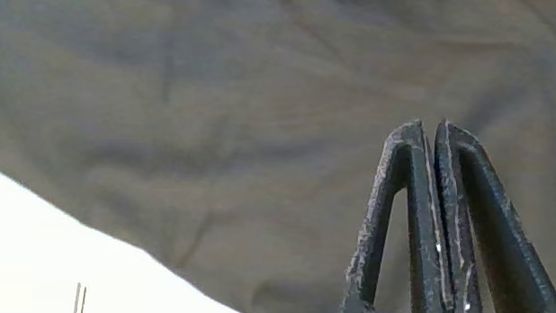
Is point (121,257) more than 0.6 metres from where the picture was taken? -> No.
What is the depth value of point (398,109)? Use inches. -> Roughly 7.9 inches.
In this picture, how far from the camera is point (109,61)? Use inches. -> Roughly 10.8 inches.
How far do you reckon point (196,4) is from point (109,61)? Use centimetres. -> Roughly 5.3 centimetres.
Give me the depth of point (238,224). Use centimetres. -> Roughly 24.3 centimetres.
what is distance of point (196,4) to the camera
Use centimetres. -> Roughly 24.5 centimetres.
